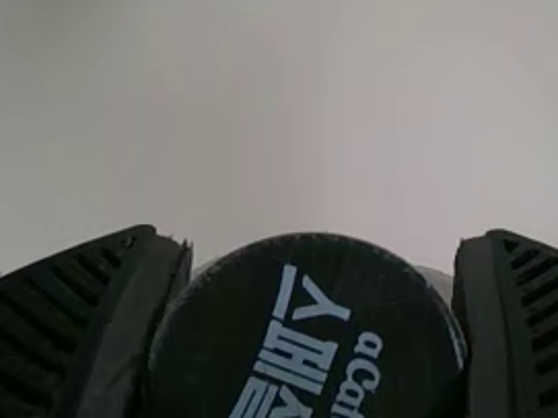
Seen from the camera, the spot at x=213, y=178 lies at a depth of 37.8 centimetres.
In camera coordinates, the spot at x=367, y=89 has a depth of 39.4 centimetres.
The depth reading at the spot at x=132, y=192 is 37.6 centimetres.
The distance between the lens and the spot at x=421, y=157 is 37.9 centimetres.
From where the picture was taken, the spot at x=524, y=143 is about 38.0 centimetres away.
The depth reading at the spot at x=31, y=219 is 37.2 centimetres.
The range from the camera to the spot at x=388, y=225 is 36.5 centimetres.
